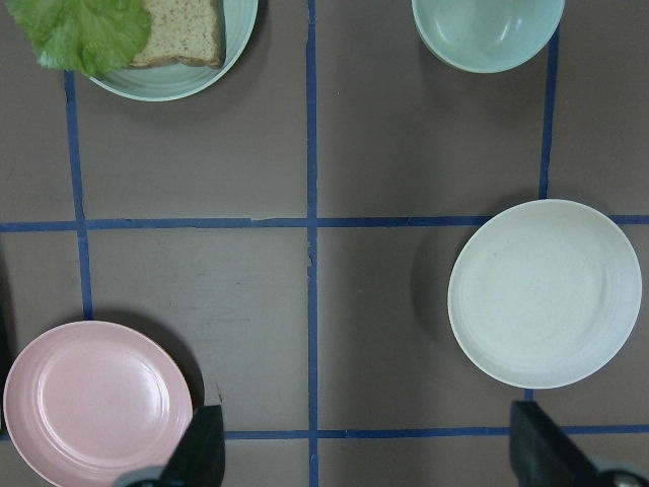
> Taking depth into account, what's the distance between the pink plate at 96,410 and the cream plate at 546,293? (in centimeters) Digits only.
50.9
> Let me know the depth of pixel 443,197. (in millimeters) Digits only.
495
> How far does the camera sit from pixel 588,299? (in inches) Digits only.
20.0
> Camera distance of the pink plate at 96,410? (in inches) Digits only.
20.6
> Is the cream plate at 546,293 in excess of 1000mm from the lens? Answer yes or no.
no
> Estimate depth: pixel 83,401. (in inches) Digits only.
20.5
